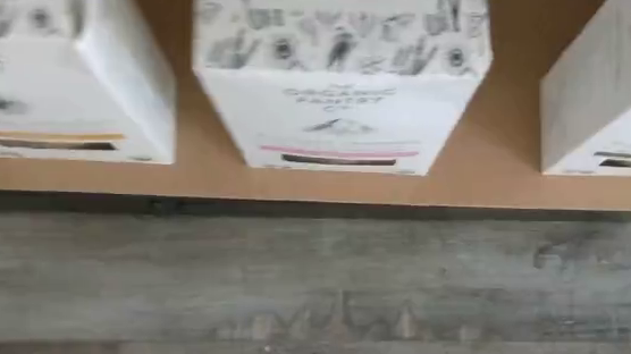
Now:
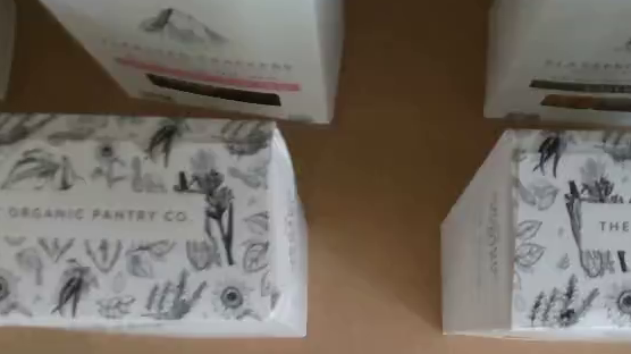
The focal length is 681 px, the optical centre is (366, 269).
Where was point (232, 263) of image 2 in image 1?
[458, 30]
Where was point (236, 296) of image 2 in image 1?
[459, 57]
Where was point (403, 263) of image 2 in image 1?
[507, 114]
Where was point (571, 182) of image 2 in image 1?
out of view
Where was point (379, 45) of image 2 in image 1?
out of view
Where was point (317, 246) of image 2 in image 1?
hidden
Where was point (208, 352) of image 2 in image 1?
[344, 188]
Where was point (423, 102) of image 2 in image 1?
out of view
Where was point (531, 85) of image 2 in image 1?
out of view
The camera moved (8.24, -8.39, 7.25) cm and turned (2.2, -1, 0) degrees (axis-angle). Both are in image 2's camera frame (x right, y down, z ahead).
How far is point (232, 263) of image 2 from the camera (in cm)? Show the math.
Same point in image 1: (458, 30)
Lens distortion: small
With the camera's turn undone = (458, 30) rotated by (-2.2, 1, 0) degrees = (469, 58)
Shift in x = 469 − 232 = 237 px
Pixels from centre = 469 − 366 = 103 px
Depth = (focal length × move right − pixels from centre × move ahead) ÷ shift = (681 × 8.24 − 103 × 7.25) ÷ 237 = (5611.44 − 746.75) ÷ 237 = 4864.69 ÷ 237 = 20.5 cm
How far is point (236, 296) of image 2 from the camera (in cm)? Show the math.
Same point in image 1: (459, 57)
Lens distortion: small
With the camera's turn undone = (459, 57) rotated by (-2.2, 1, 0) degrees = (470, 85)
Shift in x = 470 − 236 = 234 px
Pixels from centre = 470 − 366 = 104 px
Depth = (focal length × move right − pixels from centre × move ahead) ÷ shift = (681 × 8.24 − 104 × 7.25) ÷ 234 = (5611.44 − 754) ÷ 234 = 4857.44 ÷ 234 = 20.8 cm
